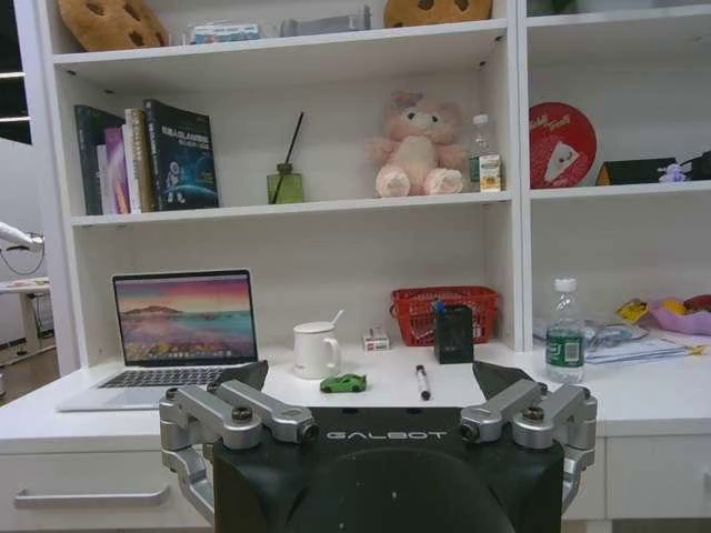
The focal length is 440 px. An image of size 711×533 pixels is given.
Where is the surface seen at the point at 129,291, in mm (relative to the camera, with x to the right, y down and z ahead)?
(-465, 44, 912)

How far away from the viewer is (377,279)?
117.5 centimetres

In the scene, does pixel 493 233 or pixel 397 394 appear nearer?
pixel 397 394

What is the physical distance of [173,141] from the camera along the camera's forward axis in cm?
103.2

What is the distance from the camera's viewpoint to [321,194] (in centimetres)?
116.1

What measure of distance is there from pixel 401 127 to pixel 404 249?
313mm

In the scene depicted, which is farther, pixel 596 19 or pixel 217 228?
pixel 217 228

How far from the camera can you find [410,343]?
1.02 metres

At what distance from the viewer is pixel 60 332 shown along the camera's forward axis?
1206 mm

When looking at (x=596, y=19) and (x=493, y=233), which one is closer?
(x=596, y=19)

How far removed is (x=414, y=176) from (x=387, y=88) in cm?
28.5

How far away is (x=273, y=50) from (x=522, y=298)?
74.5cm

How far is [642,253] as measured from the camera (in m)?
1.13

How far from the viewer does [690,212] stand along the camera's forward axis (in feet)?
3.66

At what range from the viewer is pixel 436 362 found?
2.963 ft

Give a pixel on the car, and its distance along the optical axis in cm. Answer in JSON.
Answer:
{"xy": [343, 383], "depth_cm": 75.6}

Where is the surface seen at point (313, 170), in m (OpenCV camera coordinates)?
(-0.097, -0.266, 1.155)

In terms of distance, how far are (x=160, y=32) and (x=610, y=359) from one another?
1265 mm
